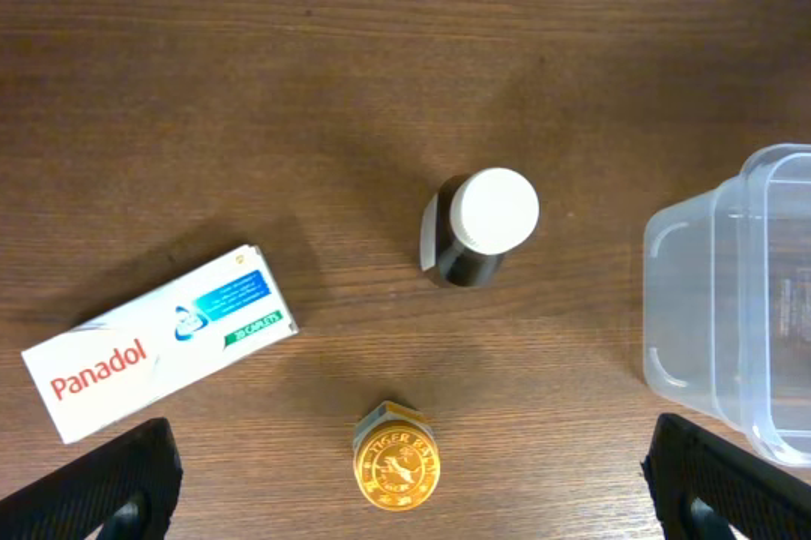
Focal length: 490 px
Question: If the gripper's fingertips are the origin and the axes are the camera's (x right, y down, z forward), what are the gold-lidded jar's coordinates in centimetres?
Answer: (-1.0, 4.6, 13.0)

